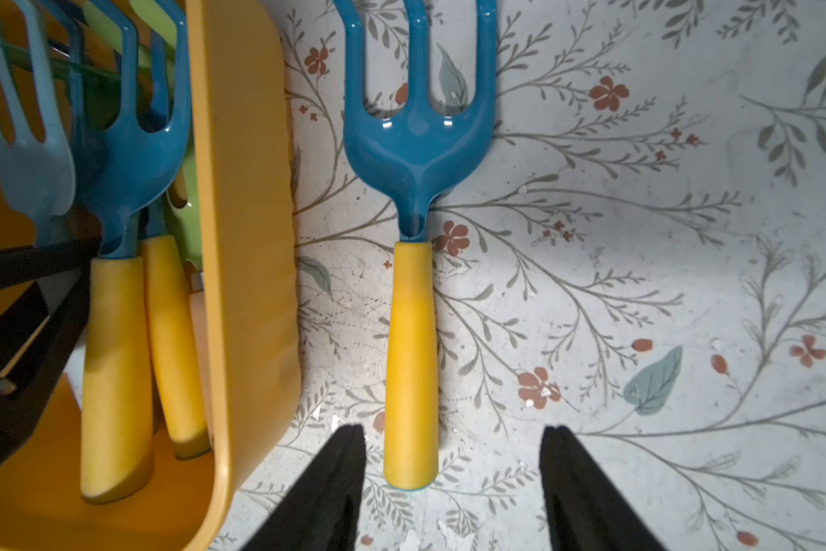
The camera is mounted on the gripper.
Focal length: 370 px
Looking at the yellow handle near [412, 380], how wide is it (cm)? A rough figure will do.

approx. 2 cm

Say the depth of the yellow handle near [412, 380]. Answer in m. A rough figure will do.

approx. 0.16 m

